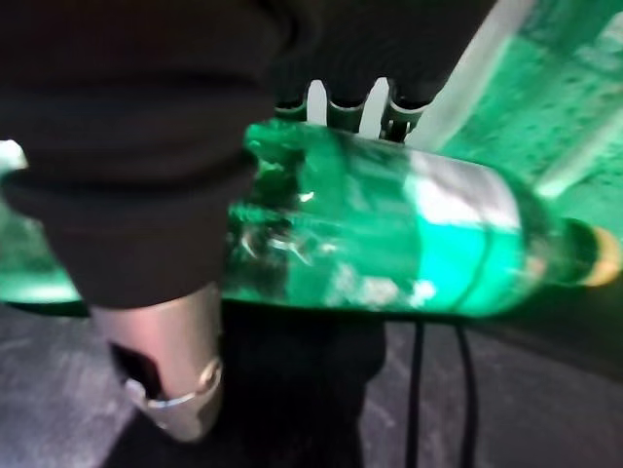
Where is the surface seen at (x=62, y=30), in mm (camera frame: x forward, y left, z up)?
(37, 28, 26)

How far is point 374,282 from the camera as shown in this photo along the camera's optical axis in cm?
10.2

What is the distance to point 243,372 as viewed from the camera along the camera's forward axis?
13.0cm

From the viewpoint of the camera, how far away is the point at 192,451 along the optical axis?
0.12m

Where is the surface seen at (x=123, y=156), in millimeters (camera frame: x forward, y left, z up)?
(46, 26, 14)

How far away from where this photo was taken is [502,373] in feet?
0.47

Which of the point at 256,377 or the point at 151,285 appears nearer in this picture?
the point at 151,285

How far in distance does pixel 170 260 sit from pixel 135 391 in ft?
0.13

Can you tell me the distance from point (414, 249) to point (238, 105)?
73mm

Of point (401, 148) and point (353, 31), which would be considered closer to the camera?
point (353, 31)

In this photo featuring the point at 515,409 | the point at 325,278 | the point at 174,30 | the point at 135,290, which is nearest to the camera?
the point at 174,30

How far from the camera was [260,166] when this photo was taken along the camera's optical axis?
0.305 ft

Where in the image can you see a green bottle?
[388,244]

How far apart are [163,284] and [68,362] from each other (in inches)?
3.60

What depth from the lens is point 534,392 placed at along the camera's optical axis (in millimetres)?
141

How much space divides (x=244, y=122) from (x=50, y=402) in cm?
12.8

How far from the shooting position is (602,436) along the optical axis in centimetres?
13.6

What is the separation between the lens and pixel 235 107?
0.05 metres
